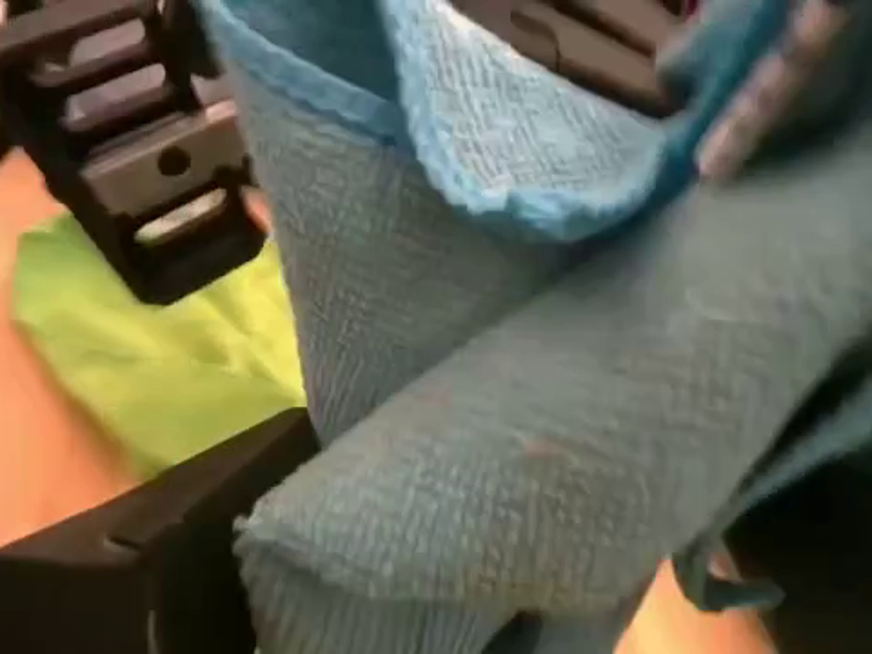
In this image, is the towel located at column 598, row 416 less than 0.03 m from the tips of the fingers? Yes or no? No.
